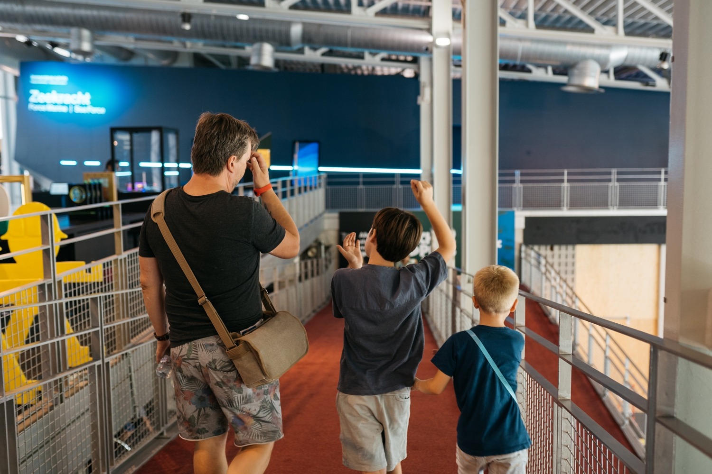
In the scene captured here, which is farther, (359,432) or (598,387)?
(598,387)

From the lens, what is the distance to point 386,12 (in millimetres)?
12938

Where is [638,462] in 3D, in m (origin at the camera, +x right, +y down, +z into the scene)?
(0.82, 0.66, 1.66)

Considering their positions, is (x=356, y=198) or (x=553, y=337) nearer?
(x=553, y=337)

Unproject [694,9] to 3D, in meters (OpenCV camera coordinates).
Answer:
(1.04, -0.70, 1.77)

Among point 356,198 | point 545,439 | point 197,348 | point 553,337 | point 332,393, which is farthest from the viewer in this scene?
point 356,198

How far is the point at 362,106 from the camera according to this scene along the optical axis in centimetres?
1667

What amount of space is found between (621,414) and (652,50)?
8.49 meters

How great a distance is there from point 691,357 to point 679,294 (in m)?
0.61

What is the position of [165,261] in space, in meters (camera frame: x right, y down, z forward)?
(-0.59, 0.08, 1.77)

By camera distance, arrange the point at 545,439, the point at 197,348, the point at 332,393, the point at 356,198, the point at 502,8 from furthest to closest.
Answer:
the point at 356,198 → the point at 502,8 → the point at 332,393 → the point at 545,439 → the point at 197,348

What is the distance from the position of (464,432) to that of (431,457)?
165 centimetres

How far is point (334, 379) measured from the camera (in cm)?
527

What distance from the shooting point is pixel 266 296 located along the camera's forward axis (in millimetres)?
2002

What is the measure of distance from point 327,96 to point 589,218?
7.86 m

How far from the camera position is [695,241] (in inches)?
71.6

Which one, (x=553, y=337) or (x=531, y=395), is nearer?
(x=531, y=395)

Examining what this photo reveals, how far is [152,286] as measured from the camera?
6.12 feet

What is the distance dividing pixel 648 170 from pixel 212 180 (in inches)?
692

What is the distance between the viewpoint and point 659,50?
1132 cm

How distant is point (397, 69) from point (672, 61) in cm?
1872

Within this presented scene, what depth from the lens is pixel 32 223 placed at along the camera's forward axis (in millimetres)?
4520

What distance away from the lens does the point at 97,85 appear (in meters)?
15.9
